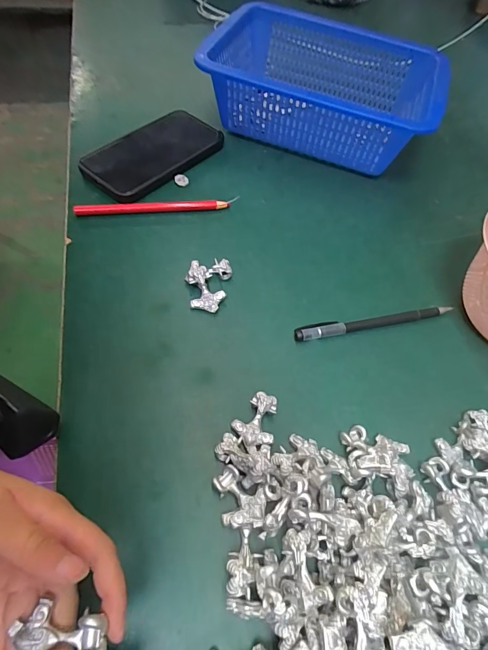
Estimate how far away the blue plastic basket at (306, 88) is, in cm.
44.4
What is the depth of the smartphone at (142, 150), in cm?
41.3
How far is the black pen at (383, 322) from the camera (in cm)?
32.9
